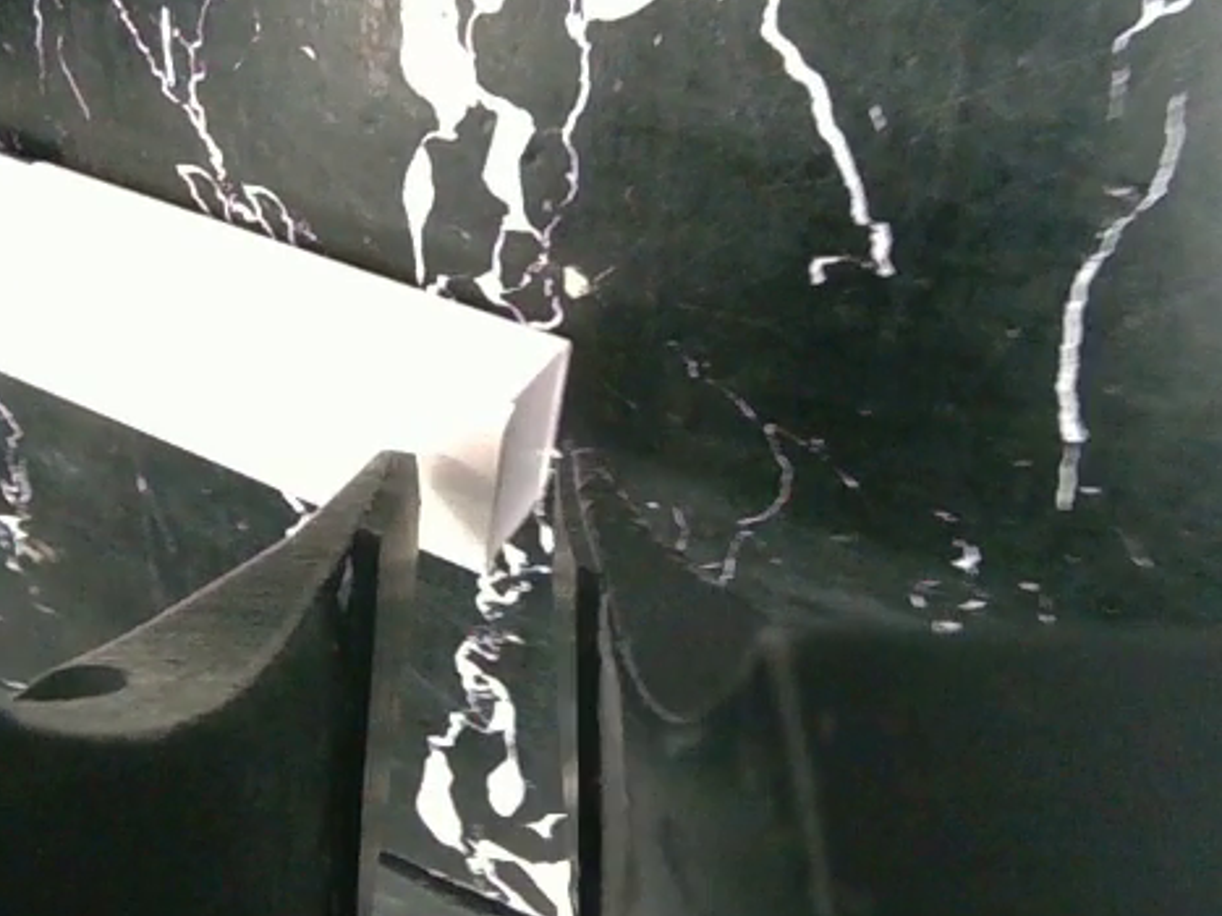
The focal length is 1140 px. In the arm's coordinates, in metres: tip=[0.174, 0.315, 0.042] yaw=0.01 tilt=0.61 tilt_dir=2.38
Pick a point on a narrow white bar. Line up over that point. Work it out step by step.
Narrow white bar: at (255, 352)
Where the gripper would land: (485, 470)
Gap right in the image ≈ -0.037 m
Gap up in the image ≈ 0.009 m
Image right, in the arm's axes = (cos(yaw), sin(yaw)) = (cos(0.01), sin(0.01)) = (1.000, 0.010)
Image up, in the arm's axes = (-sin(yaw), cos(yaw)) = (-0.010, 1.000)
Move = gap right · image right + gap up · image up = -0.037 · (1.000, 0.010) + 0.009 · (-0.010, 1.000) = (-0.037, 0.009) m
New position = tip + move = (0.174, 0.315) + (-0.037, 0.009) = (0.137, 0.324) m
Distance to move = √((-0.037)² + 0.009²) = 0.038 m
Lined up to begin with (within 0.02 m)? 0.038 ≥ 0.02, so no
